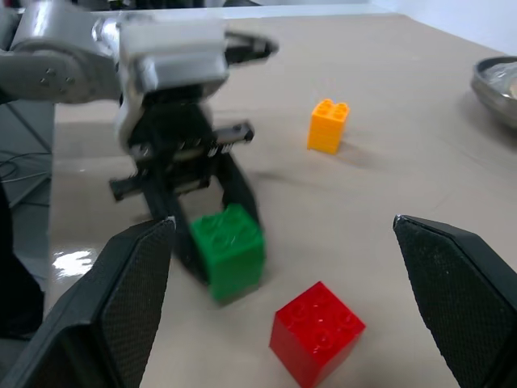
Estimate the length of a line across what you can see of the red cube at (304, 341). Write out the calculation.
Real size ≈ 4.3 cm
Opposite edges: (282, 362), (344, 304)
Size in pixels = √((344 − 282)² + (362 − 304)²) = 85 px
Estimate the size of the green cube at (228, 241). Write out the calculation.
Real size ≈ 4.7 cm
Opposite edges: (220, 213), (244, 289)
Size in pixels = √((244 − 220)² + (289 − 213)²) = 80 px
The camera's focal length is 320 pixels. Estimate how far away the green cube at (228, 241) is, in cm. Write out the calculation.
Depth = focal length × real size / size in pixels = 320 × 4.7 / 80 = 18.8 cm
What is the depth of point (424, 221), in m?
0.09
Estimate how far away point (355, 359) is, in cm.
16.2
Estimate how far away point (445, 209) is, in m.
0.25
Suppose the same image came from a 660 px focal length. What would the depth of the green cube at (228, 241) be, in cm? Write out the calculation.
Depth = focal length × real size / size in pixels = 660 × 4.7 / 80 = 38.8 cm
